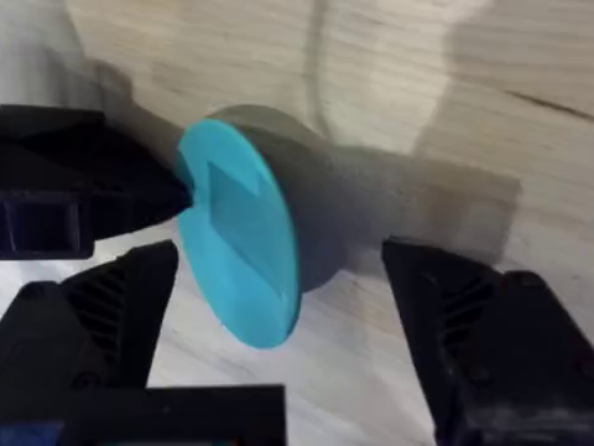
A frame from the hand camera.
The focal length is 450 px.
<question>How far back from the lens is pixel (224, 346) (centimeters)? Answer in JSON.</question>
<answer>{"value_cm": 31.9}</answer>
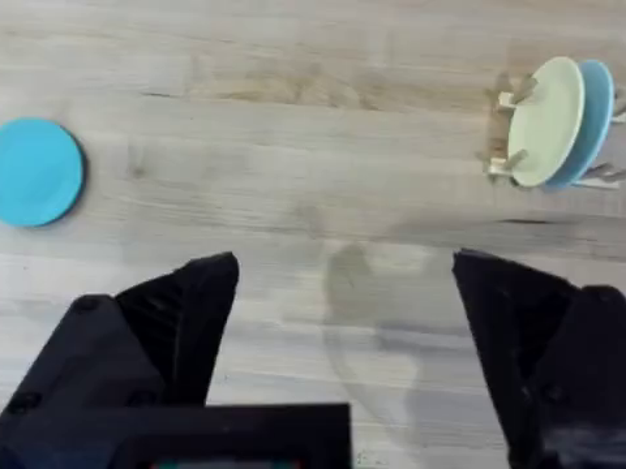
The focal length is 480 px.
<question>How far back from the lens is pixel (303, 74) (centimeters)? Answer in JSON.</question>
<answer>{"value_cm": 50.2}</answer>
